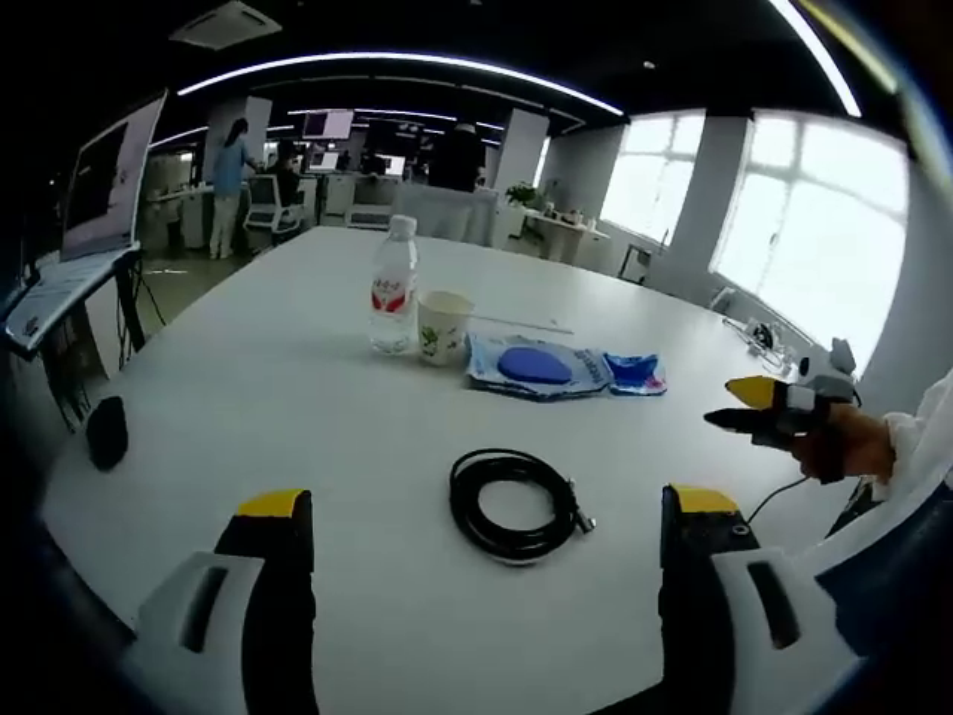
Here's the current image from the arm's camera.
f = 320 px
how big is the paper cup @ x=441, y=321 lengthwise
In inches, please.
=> 3.9
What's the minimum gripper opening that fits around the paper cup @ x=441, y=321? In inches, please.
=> 2.3
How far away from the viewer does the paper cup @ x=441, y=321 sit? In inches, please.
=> 14.4
